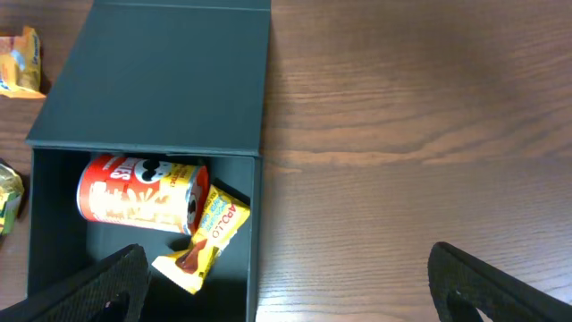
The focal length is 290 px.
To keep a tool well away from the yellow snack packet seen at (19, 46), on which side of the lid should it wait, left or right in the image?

Right.

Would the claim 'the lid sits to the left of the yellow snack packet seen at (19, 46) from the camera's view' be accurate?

No.

